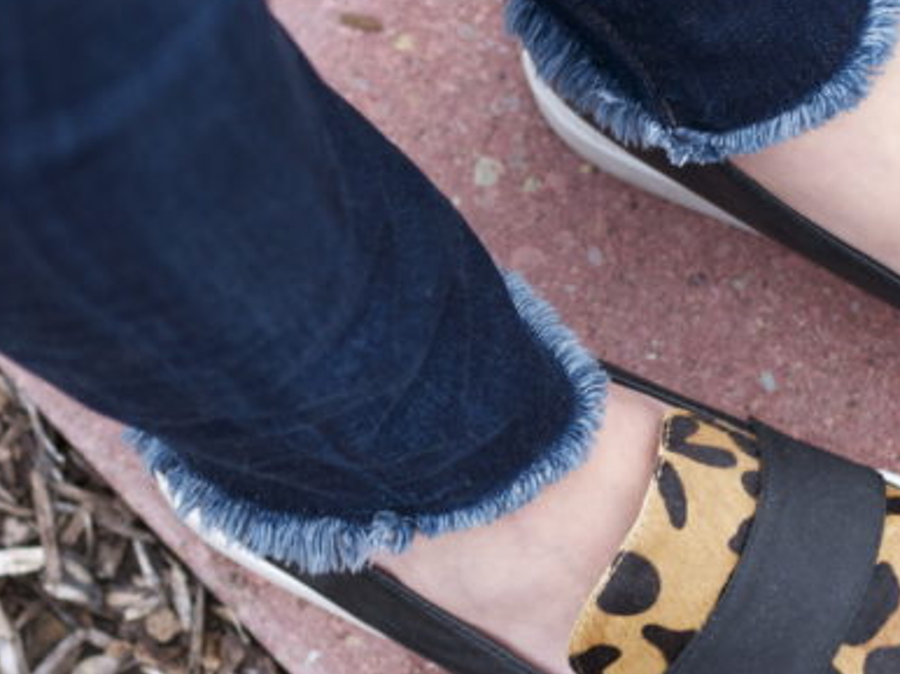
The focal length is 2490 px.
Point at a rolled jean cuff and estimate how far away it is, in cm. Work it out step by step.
Pixel: (390, 521)
Opposite edges: (204, 535), (605, 402)
Span in pixels = √((605 − 204)² + (535 − 402)²) = 422 px
Real span ≈ 8.7 cm
Depth = focal length × real span / span in pixels = 2490 × 8.7 / 422 = 51.3 cm
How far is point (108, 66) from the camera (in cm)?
34.1
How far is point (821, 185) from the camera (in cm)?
55.7
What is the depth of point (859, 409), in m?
0.635
